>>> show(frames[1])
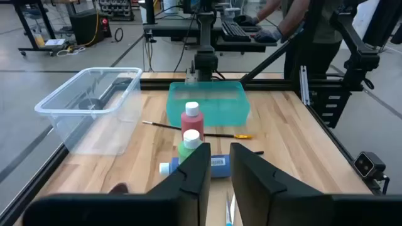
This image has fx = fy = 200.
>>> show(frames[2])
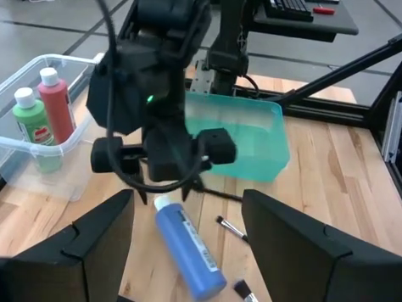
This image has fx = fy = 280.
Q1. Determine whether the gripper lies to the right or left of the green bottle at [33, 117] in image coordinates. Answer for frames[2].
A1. Right

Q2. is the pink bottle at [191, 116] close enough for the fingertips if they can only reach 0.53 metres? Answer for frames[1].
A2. Yes

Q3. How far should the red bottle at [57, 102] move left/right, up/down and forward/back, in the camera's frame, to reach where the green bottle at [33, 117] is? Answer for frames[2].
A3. Left 0.023 metres, down 0.031 metres, back 0.038 metres

